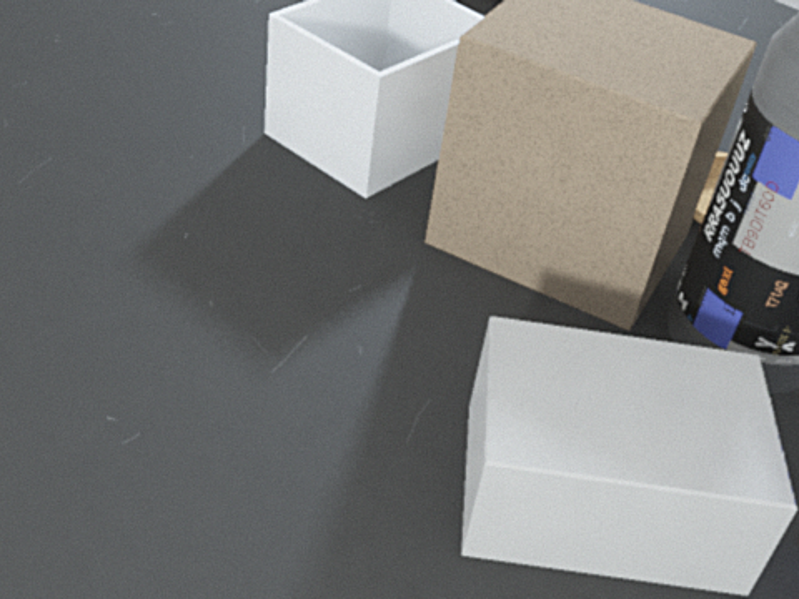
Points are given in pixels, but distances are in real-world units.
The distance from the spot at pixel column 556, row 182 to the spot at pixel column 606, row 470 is 0.13 meters.
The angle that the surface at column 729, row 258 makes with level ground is 90 deg.
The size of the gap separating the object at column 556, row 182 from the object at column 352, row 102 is 0.02 meters.
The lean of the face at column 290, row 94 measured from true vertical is 0 deg.
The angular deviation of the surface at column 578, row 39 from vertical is 90 deg.
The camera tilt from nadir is 49 deg.
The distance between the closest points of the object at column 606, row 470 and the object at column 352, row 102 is 0.13 meters.
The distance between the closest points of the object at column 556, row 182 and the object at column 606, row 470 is 0.05 meters.
